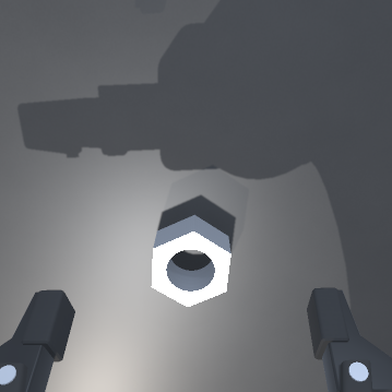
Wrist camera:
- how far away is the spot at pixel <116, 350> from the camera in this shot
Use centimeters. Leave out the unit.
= 20.5
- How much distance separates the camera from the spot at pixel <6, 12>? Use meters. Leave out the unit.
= 0.151
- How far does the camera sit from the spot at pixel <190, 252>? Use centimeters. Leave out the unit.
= 18.4
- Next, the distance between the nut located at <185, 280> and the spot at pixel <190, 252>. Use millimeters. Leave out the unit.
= 13
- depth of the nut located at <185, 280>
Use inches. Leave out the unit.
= 7.0
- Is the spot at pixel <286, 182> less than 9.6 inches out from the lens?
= yes
